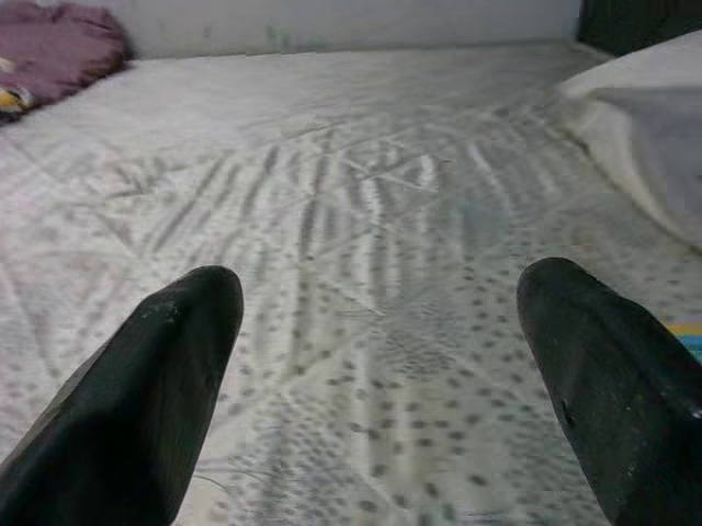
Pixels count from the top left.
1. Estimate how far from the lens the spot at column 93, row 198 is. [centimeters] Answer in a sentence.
The range from the camera to the spot at column 93, row 198 is 54.1 cm.
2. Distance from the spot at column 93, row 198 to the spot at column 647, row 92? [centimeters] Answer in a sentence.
The vector from the spot at column 647, row 92 to the spot at column 93, row 198 has a length of 62.7 cm.
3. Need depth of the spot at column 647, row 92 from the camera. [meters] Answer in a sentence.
The spot at column 647, row 92 has a depth from the camera of 0.450 m.
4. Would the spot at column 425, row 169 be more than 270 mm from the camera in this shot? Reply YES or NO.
YES
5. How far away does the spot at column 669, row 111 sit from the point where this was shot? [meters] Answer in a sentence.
From where the picture was taken, the spot at column 669, row 111 is about 0.417 m away.
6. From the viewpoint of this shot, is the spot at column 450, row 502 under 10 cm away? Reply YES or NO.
NO
